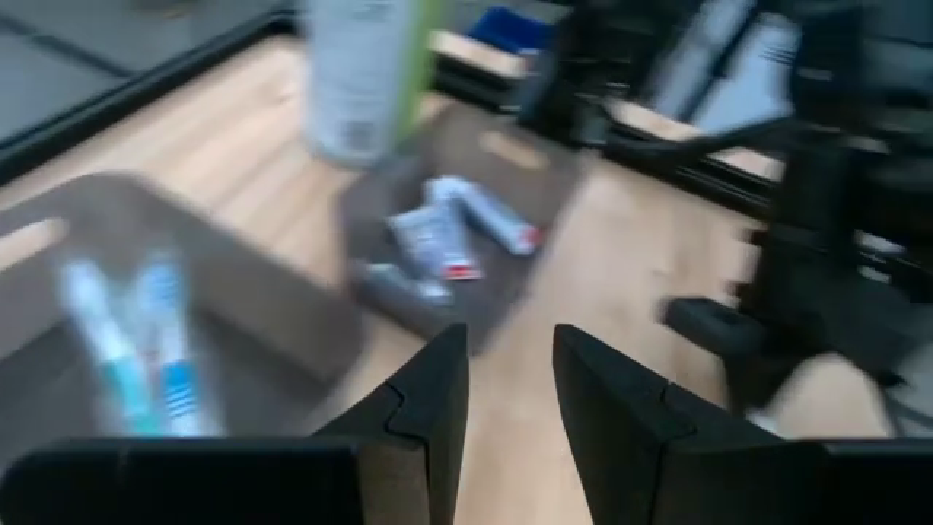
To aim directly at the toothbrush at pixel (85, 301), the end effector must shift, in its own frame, down.
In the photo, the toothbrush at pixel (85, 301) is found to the left of the gripper.
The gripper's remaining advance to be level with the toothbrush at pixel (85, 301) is 13.3 centimeters.
